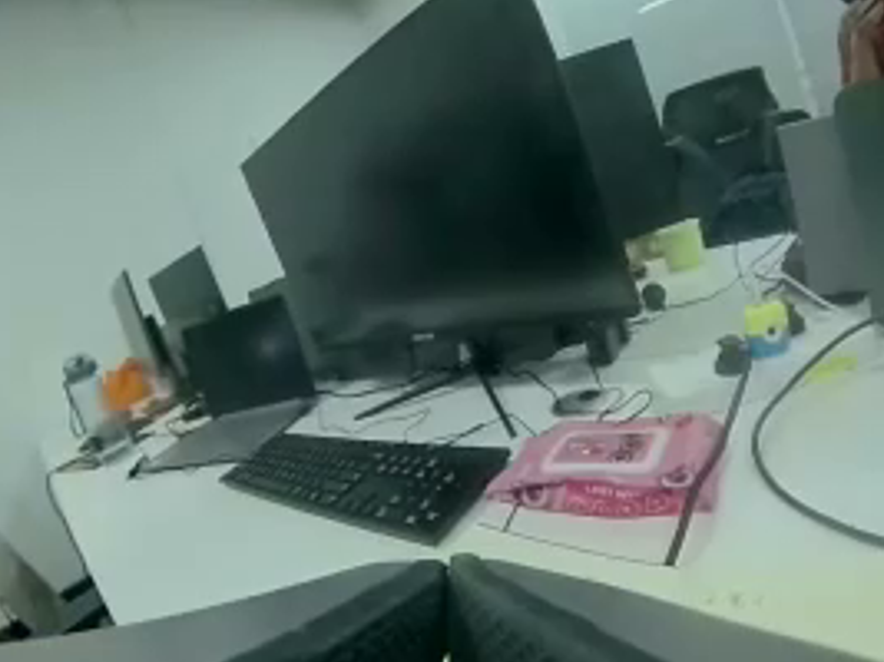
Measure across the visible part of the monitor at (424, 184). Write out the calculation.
Actual span: about 38.7 cm
Endpoints: (373, 44), (484, 346)
Apparent span = sqrt((484 - 373)^2 + (346 - 44)^2) = 322 px
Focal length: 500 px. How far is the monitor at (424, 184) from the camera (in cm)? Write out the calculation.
Depth = focal length * actual span / apparent span = 500 * 38.7 / 322 = 60.1 cm
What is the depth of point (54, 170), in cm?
220.9
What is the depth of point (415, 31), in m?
0.500
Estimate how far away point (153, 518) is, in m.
0.626
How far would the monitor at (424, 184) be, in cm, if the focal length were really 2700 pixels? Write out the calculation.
Depth = focal length * actual span / apparent span = 2700 * 38.7 / 322 = 324.5 cm
